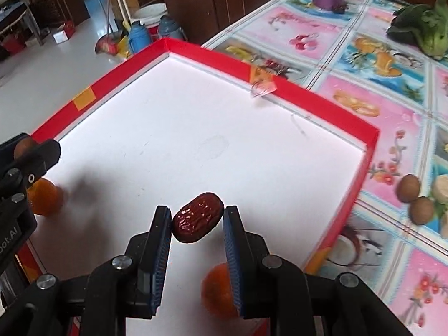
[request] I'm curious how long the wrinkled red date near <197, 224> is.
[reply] 28 mm.
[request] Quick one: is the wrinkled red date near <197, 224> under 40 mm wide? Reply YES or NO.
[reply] YES.
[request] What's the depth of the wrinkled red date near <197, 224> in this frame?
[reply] 114 mm.
